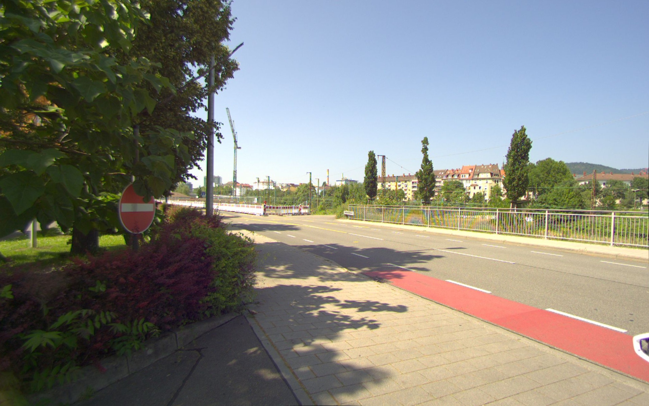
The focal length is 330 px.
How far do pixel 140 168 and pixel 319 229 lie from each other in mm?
13609

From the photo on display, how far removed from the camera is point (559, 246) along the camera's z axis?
1252 cm

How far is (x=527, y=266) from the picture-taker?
27.2 ft

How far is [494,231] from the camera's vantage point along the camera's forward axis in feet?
54.4

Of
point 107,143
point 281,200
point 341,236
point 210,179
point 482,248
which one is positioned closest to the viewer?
point 107,143

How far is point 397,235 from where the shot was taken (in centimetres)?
1512

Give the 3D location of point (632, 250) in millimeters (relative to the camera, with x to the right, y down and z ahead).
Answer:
(9985, 1421, 10875)

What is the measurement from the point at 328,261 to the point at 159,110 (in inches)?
193

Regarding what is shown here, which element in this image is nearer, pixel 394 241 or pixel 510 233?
pixel 394 241

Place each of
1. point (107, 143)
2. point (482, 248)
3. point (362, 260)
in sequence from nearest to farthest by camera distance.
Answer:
point (107, 143) → point (362, 260) → point (482, 248)

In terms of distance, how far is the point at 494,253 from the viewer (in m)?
10.4

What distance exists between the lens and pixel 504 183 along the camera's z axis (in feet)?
61.2

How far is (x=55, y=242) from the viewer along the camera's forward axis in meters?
9.05

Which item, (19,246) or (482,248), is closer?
(19,246)

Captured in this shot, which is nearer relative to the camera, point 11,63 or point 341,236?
point 11,63

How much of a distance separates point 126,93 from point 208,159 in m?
5.40

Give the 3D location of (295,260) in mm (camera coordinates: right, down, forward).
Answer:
(-734, 1223, 7752)

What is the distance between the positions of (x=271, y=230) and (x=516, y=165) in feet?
44.3

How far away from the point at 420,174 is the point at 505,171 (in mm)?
6682

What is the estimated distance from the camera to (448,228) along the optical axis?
18422mm

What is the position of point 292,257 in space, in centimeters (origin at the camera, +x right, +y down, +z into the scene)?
(-84, 121, 808)

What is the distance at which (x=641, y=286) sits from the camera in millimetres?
6312

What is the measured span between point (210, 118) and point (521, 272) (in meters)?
8.00
